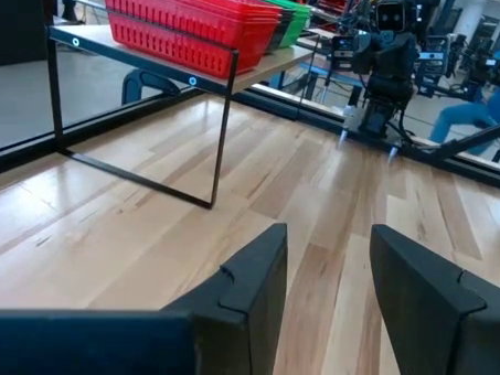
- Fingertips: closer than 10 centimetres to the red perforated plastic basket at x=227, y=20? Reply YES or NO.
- NO
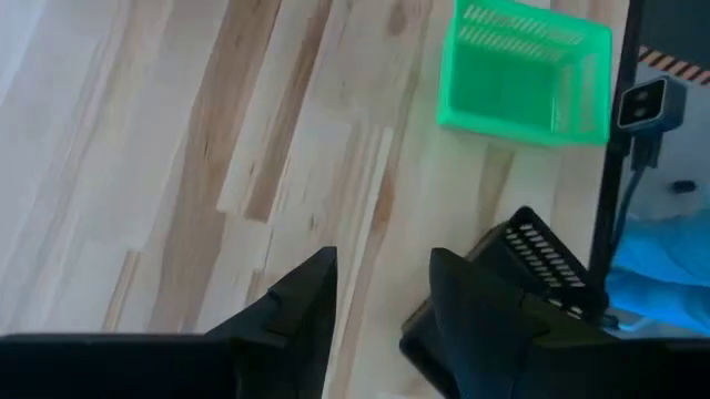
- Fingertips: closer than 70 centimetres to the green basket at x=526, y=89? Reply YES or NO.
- YES
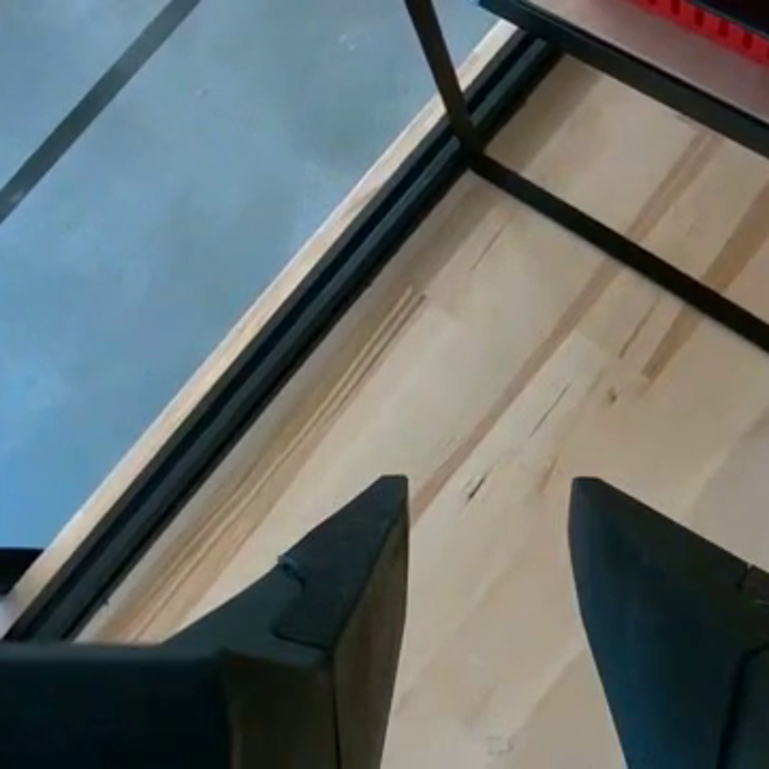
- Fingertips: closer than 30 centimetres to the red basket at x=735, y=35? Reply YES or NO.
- YES
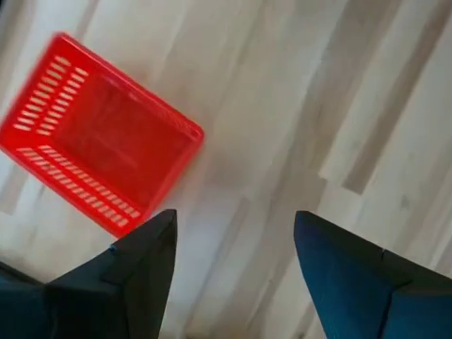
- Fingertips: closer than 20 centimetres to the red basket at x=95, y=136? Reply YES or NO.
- NO
